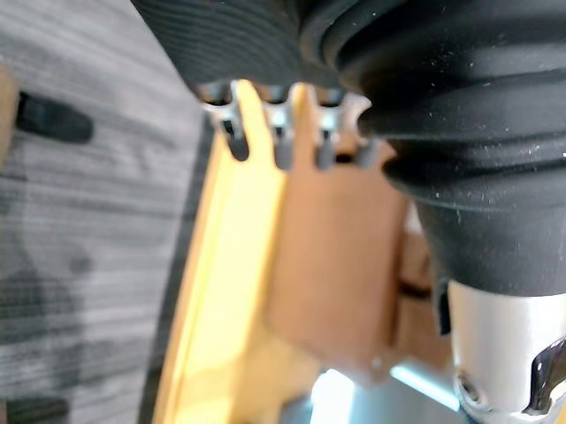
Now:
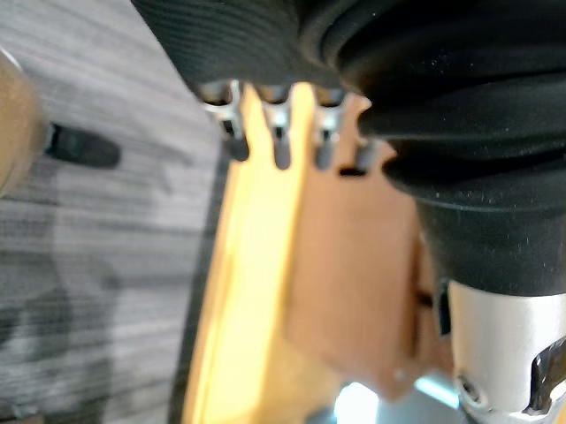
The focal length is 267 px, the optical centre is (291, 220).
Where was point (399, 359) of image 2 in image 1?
[377, 348]
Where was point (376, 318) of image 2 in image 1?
[356, 306]
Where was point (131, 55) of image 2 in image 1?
[108, 21]
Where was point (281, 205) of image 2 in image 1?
[265, 191]
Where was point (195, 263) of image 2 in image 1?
[174, 248]
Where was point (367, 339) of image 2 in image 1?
[346, 327]
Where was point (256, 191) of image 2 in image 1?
[240, 174]
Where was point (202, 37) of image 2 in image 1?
on the gripper
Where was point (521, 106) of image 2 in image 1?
on the gripper
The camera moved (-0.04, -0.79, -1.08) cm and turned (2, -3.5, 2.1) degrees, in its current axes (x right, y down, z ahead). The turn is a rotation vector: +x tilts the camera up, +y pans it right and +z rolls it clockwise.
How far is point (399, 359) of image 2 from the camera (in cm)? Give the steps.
In image 1: (377, 348)
Lens distortion: small
Without the rotation = (377, 348) rotated by (-2, 3.5, -2.1) degrees = (402, 359)
Parallax in x = 402 - 399 = 3 px, too small to triangulate
Estimated depth ≈ 41.6 cm
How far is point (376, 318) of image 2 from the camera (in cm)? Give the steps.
In image 1: (356, 306)
Lens distortion: small
Without the rotation = (356, 306) rotated by (-2, 3.5, -2.1) degrees = (378, 315)
Parallax in y = 315 - 318 = -3 px, too small to triangulate
Estimated depth ≈ 44.4 cm
